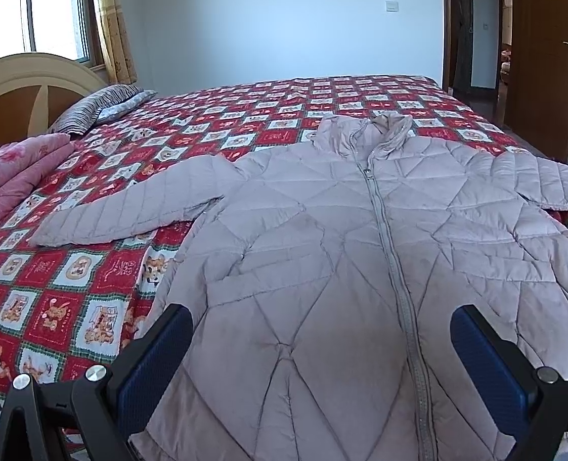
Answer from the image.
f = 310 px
> Report the depth value at the bed @ (64, 293). Round it.
approximately 35 centimetres
> Give me the direct distance from the open brown door @ (551, 36) to the light pink quilted jacket @ (348, 283). Round it.
approximately 245 centimetres
> From the camera, how far is the open brown door @ (551, 36)? Round it.
approximately 122 centimetres
> Give me the range from the camera to pixel (63, 212). Round it.
approximately 52 centimetres
> Between the light pink quilted jacket @ (348, 283) and the striped pillow @ (84, 110), which is nearer the lens?
the light pink quilted jacket
> Looking at this photo, what's the depth of pixel (460, 393)? Round it.
approximately 17 centimetres
